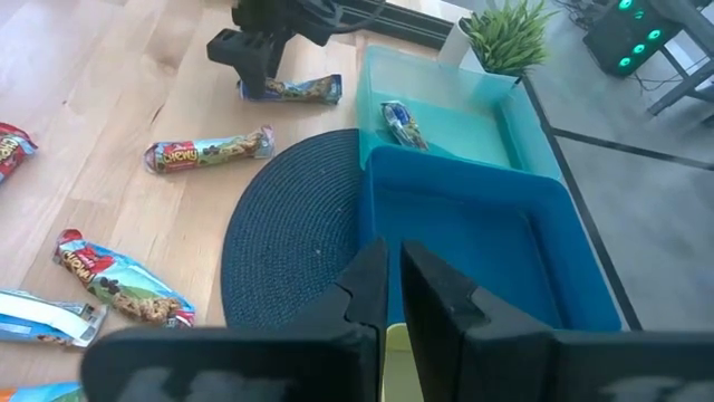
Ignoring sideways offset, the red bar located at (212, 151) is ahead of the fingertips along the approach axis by twenty-eight centimetres.
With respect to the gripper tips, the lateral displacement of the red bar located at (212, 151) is sixteen centimetres to the left.
